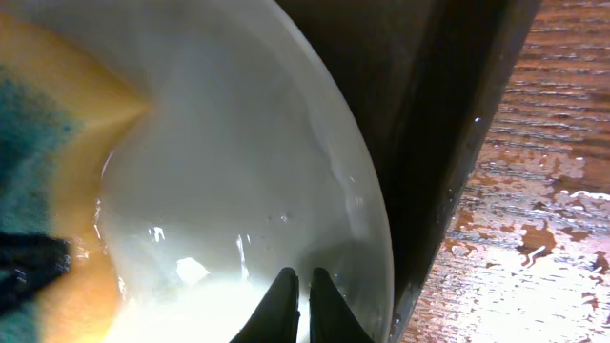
[request] Given 6cm, is the point at (x=579, y=200) nearer the camera than that? Return a boolean.
[reply] False
[request] I want to know how far the point at (x=512, y=236) is from the camera. [cm] Use a full sentence.
[reply] The picture puts the point at (x=512, y=236) at a depth of 8.4cm.
[request] Between the point at (x=76, y=226) and the point at (x=551, y=220), which is further from where the shot was taken? Use a full sentence.
[reply] In terms of distance to the camera, between the point at (x=551, y=220) and the point at (x=76, y=226) the larger belongs to the point at (x=76, y=226).
[request] Estimate how far from the lens the point at (x=89, y=173) is. [cm] Tell me briefly.
[reply] The depth of the point at (x=89, y=173) is 11.2cm.
